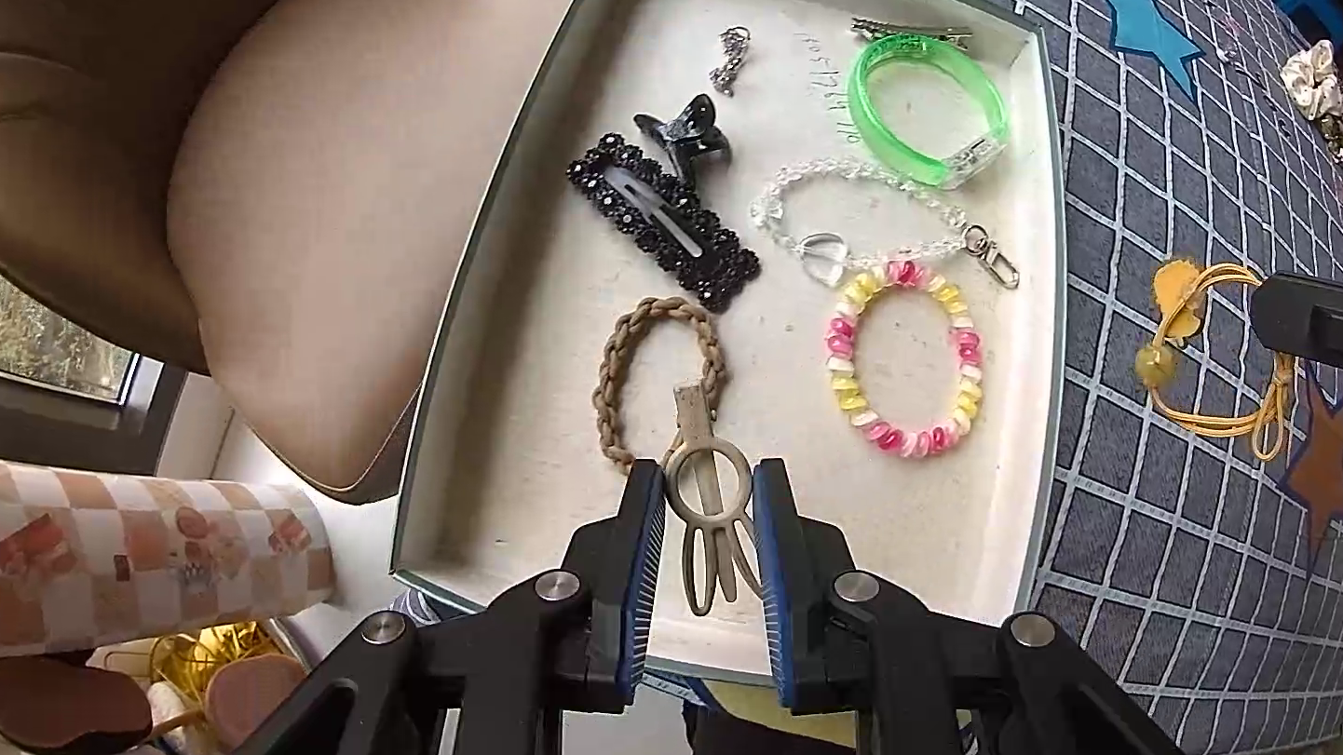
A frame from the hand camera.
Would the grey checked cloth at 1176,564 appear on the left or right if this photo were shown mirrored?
left
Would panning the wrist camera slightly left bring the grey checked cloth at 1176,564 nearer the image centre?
no
